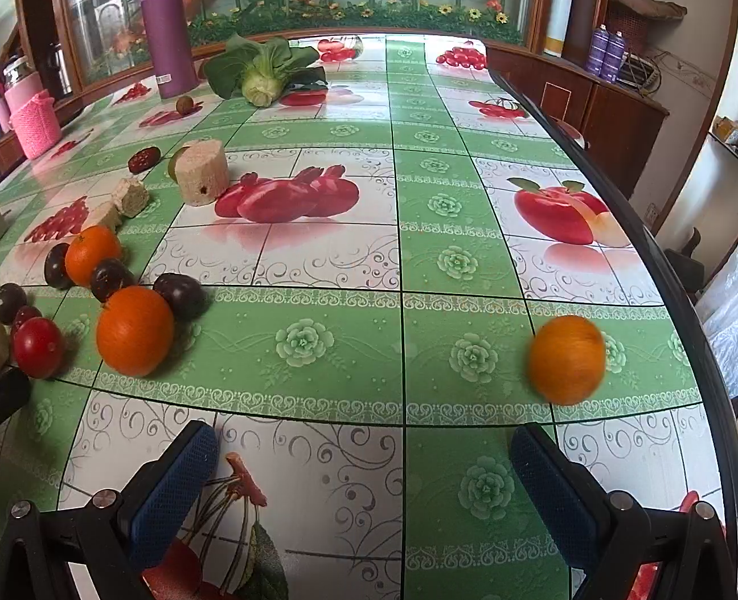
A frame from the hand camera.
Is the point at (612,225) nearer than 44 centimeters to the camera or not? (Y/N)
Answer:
Y
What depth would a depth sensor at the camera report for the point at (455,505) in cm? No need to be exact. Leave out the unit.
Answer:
9
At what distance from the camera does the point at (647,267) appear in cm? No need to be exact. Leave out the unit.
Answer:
17
